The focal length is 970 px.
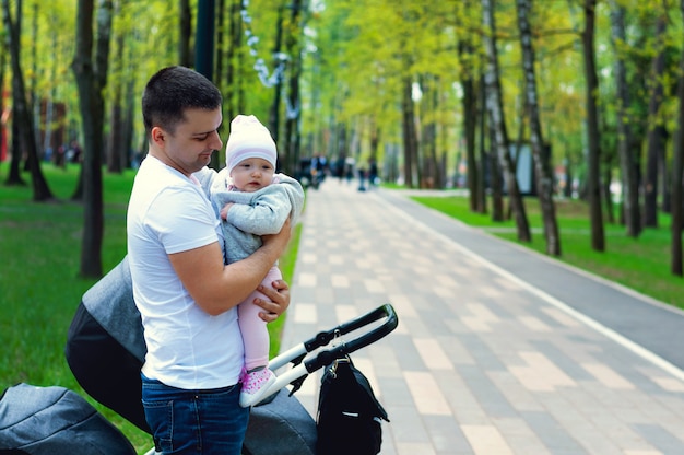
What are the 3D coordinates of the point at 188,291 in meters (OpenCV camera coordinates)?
(-0.40, 0.17, 2.53)

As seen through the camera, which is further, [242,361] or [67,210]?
[67,210]

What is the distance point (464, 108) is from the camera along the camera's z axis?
104ft

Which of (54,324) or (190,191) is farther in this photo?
(54,324)

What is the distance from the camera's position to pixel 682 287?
1517 cm

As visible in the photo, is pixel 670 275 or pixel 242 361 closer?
pixel 242 361

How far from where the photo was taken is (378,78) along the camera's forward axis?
148 ft

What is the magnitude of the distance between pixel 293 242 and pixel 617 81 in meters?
11.6

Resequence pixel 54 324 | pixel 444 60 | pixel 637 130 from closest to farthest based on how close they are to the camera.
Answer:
pixel 54 324 < pixel 444 60 < pixel 637 130

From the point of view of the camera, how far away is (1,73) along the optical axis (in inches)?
1287

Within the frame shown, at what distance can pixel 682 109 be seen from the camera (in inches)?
605

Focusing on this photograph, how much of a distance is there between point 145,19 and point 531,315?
92.5ft

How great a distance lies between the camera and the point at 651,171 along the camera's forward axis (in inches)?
1228

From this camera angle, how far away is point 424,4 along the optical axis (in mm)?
22031

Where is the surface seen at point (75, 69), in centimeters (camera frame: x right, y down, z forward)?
(-320, -190, 1165)

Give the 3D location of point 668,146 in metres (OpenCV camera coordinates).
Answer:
(13.56, -3.38, 40.22)

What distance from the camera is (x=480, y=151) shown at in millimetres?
32125

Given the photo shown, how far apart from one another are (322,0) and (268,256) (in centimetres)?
4630

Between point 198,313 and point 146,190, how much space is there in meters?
0.35

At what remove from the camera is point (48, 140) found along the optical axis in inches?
2633

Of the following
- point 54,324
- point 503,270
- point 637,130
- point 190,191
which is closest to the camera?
point 190,191

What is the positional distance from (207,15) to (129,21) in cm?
1668

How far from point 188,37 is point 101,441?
35.1 feet
